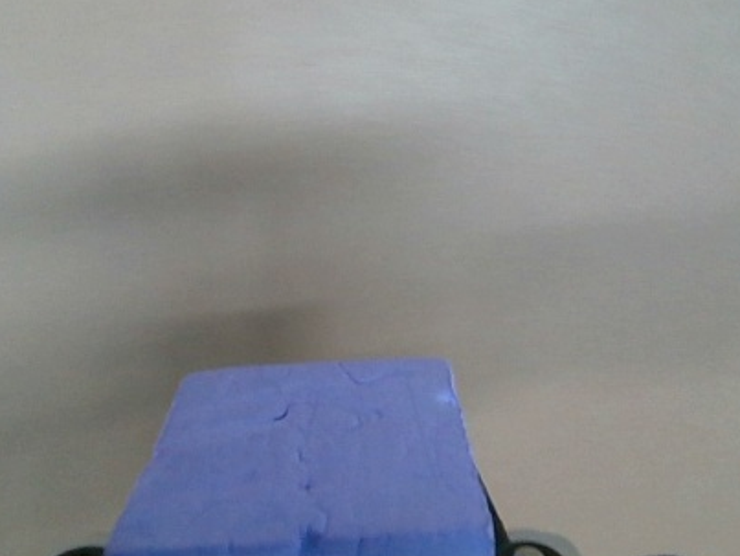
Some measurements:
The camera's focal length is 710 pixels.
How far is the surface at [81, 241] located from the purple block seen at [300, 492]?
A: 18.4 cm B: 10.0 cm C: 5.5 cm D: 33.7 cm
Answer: A: 18.4 cm
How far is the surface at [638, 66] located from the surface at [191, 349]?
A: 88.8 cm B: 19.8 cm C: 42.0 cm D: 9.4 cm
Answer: B: 19.8 cm
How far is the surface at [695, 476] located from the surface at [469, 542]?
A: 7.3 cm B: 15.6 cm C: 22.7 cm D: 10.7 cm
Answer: C: 22.7 cm
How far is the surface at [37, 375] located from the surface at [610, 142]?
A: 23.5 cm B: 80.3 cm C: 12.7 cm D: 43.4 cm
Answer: A: 23.5 cm
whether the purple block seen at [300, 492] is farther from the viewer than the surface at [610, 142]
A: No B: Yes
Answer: A: No
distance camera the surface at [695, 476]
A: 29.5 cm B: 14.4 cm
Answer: A: 29.5 cm
